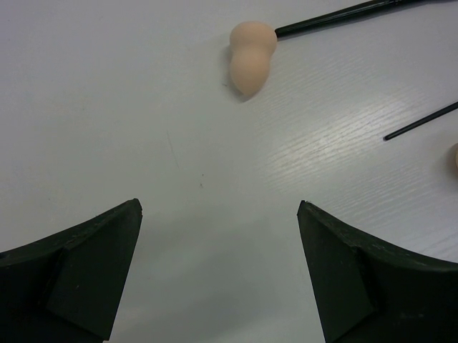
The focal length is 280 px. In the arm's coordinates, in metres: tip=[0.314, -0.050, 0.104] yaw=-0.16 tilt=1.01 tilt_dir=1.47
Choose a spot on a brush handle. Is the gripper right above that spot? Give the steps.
Brush handle: pixel (334, 16)
Spot straight below the gripper: (234, 208)
Offset right in the picture ~ 0.092 m
Offset up in the picture ~ 0.167 m
Picture right, in the arm's axes = (cos(yaw), sin(yaw)) = (cos(-0.16), sin(-0.16)) = (0.987, -0.159)
Picture up, in the arm's axes = (-sin(yaw), cos(yaw)) = (0.159, 0.987)
Move = offset right * picture right + offset up * picture up = 0.092 * (0.987, -0.159) + 0.167 * (0.159, 0.987) = (0.117, 0.150) m
Goal = tip + move = (0.314, -0.050) + (0.117, 0.150) = (0.431, 0.100) m
Length of the move = sqrt(0.117**2 + 0.150**2) = 0.190 m
Lined up (within 0.02 m)? 0.190 >= 0.02, so no
